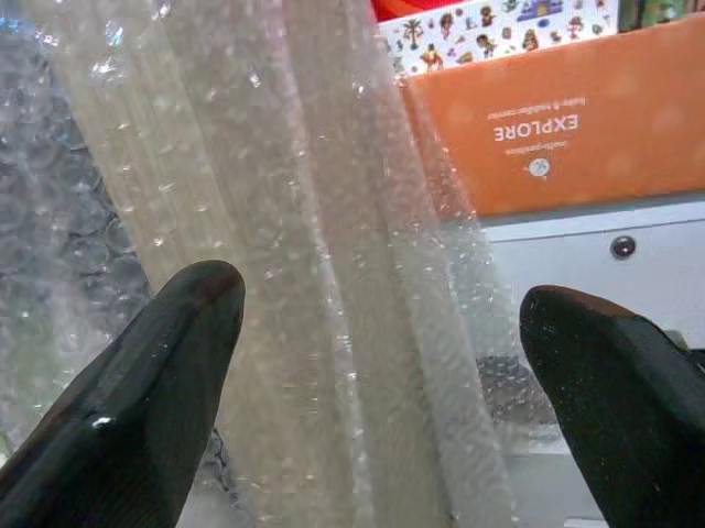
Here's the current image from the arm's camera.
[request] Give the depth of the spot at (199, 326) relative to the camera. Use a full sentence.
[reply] As far as I can tell, the spot at (199, 326) is 73 mm from the camera.
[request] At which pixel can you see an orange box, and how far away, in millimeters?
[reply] (561, 122), 376 mm
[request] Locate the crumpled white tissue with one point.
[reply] This photo doesn't show any crumpled white tissue.
